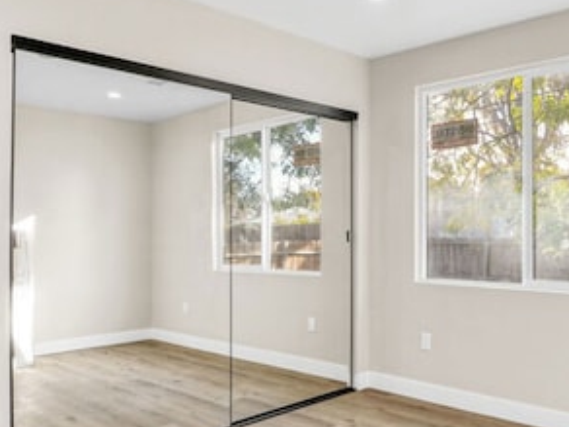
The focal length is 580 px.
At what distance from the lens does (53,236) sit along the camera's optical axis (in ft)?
10.1

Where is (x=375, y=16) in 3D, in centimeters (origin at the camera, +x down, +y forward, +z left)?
(-129, 386, -60)

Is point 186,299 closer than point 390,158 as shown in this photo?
Yes

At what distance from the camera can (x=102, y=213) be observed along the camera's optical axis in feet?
11.0

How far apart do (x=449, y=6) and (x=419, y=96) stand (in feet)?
2.99

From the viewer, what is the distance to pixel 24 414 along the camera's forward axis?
2.88 metres

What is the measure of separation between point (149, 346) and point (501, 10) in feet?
10.0

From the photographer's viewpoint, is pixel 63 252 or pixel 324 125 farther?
pixel 324 125

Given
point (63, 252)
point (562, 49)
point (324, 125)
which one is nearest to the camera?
point (63, 252)

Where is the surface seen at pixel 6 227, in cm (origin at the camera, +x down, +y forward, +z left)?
(7, 280, 133)

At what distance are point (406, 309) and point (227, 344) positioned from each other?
148 centimetres

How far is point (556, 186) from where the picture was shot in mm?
3724

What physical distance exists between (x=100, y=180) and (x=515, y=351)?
286 cm

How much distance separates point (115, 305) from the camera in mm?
3414

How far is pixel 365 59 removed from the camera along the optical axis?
15.7 feet

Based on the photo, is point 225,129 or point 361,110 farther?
point 361,110

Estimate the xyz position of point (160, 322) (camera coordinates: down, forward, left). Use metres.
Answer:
(0.68, 3.60, 0.77)

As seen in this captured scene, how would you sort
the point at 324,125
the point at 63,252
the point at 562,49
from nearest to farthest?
the point at 63,252
the point at 562,49
the point at 324,125

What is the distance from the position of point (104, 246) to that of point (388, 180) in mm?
2311

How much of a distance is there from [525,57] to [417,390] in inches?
97.9

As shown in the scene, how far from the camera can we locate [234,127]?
3.82 m

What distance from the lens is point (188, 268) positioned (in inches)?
143

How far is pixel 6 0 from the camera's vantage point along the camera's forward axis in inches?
112
